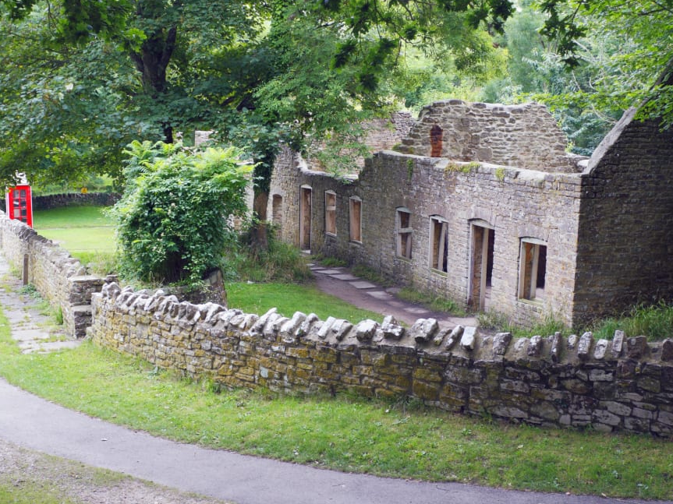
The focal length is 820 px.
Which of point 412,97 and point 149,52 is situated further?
point 412,97

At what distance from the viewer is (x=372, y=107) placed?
22507 millimetres

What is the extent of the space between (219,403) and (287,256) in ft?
42.3

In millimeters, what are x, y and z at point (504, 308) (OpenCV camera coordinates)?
(3600, 1221, 17752)

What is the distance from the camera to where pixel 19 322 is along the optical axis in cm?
1703

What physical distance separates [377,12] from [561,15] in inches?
669

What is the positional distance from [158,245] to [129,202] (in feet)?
3.78

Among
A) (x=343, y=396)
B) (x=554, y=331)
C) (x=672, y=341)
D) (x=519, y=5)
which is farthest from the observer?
(x=519, y=5)

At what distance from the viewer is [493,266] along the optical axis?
1804 cm

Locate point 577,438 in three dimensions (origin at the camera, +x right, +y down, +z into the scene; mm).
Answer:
(2468, 1914, 8549)

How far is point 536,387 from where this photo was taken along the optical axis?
8.87 meters

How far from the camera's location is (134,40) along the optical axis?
1193cm

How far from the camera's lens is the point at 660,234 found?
16368 mm

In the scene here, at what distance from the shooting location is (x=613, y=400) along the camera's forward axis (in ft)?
28.2

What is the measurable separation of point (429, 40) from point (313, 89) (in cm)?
438

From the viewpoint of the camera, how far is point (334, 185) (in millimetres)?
25261

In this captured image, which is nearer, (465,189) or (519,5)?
(465,189)

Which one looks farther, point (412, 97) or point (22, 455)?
point (412, 97)

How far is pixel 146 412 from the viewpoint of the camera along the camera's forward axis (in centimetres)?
1034

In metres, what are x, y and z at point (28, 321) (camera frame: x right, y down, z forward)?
(-6.63, 1.50, 17.22)

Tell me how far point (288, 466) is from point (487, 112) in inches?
605

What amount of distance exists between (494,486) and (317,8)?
8.16 m

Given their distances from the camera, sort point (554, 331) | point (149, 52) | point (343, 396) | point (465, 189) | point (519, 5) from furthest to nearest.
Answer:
point (519, 5)
point (149, 52)
point (465, 189)
point (554, 331)
point (343, 396)
